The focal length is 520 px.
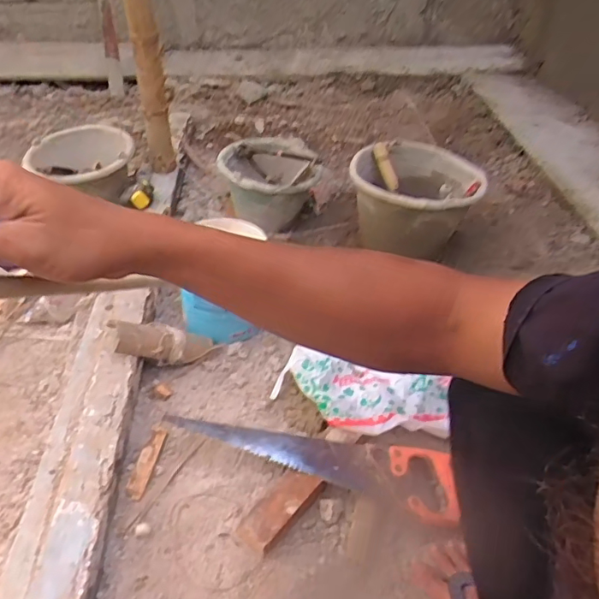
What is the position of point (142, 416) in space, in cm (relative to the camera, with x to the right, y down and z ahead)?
(-26.9, 20.0, 89.1)

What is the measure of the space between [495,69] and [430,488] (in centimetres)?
165.3

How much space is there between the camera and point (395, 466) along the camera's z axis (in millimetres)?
775

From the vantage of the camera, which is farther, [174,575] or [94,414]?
[94,414]

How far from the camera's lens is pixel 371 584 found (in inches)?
27.72

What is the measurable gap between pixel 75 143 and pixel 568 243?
1.206 m

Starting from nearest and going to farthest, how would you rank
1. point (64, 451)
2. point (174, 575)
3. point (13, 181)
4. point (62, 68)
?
point (13, 181), point (174, 575), point (64, 451), point (62, 68)

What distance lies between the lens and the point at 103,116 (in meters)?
1.756

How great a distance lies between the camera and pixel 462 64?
209.5cm

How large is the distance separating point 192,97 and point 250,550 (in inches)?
65.07

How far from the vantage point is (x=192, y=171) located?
1.437m

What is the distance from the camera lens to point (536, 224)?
4.231 ft

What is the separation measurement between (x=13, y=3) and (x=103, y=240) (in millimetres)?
2404

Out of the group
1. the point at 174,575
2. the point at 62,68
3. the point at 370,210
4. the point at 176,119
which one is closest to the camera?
the point at 174,575

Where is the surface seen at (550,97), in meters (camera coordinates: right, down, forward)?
(0.795, -0.638, 1.649)

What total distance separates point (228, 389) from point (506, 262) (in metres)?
0.710

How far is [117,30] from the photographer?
185.1 cm

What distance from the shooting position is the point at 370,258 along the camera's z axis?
1.210 ft

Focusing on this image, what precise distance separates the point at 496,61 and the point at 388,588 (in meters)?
1.867

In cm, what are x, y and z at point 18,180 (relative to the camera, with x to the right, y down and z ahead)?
(-16.2, -6.9, 30.0)

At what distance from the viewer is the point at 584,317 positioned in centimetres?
30.0

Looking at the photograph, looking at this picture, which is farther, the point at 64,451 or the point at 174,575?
the point at 64,451

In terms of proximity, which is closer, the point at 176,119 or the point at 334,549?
the point at 334,549
